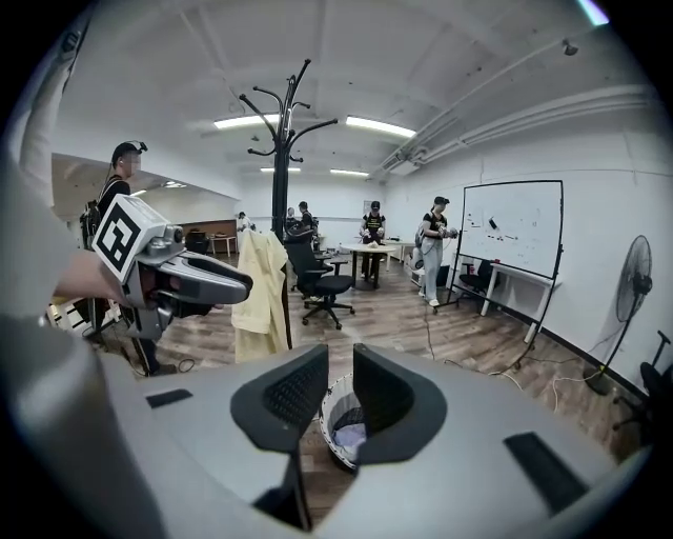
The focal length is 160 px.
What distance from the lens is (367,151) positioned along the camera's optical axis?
407.3cm

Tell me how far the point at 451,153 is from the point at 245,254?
14.221ft

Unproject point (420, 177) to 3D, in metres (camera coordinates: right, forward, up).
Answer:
(2.189, 3.884, 2.538)

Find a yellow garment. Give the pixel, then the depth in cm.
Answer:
(261, 279), 50.2 cm

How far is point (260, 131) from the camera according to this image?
9.413 feet

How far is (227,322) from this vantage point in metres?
1.577

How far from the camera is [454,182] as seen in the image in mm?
2756

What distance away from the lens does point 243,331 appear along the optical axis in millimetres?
514

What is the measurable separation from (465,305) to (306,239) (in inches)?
103.03

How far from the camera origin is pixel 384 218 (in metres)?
3.228

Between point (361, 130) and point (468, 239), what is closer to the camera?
point (468, 239)

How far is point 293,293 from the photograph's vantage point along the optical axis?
2.541 m

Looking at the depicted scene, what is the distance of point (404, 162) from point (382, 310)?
374.3 centimetres

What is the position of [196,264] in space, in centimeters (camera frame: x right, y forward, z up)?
(-19.5, 16.8, 0.4)

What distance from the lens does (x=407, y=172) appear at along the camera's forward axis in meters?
4.078

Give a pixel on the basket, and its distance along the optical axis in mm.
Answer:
[327, 415], 554 mm

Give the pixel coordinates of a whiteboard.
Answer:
(516,225)

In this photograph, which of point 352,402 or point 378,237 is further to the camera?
point 378,237

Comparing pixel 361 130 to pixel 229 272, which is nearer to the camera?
pixel 229 272

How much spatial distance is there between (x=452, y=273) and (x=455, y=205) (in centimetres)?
142.5

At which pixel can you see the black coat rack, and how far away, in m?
[281, 159], 0.506 m
